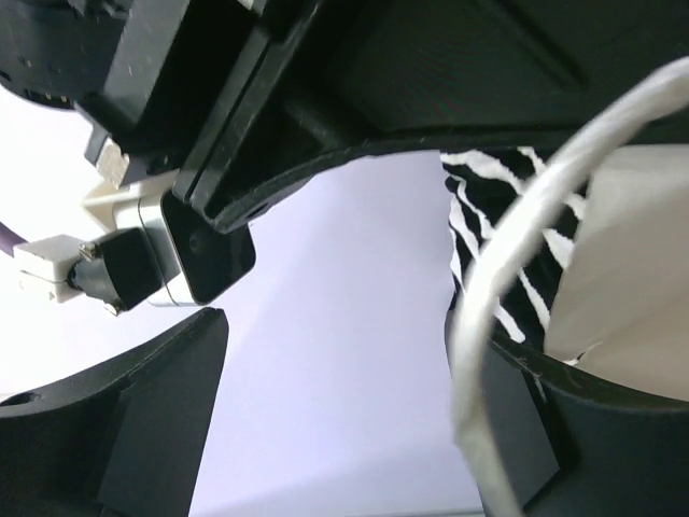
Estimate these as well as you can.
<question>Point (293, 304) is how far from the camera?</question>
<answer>Approximately 29.5 inches.</answer>
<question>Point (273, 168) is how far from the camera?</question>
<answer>Approximately 4.1 inches.</answer>
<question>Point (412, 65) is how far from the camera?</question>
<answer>Approximately 3.5 inches.</answer>
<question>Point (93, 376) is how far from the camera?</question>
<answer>Approximately 3.3 inches.</answer>
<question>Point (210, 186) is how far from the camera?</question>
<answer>Approximately 3.9 inches.</answer>
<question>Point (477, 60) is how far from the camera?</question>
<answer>Approximately 3.3 inches.</answer>
